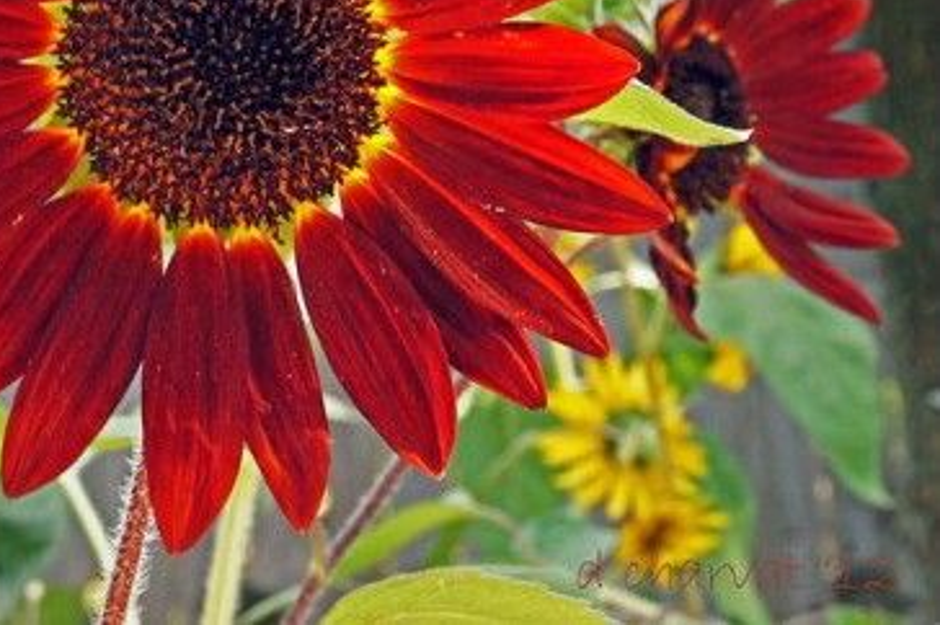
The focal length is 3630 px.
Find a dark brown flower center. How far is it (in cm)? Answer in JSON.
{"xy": [220, 68], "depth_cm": 62.6}
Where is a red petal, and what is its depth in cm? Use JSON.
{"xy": [194, 391], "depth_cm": 57.3}
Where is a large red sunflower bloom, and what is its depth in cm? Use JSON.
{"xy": [223, 91], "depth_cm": 62.5}
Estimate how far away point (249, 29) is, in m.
0.620
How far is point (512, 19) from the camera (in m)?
0.588
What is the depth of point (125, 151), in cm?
61.4
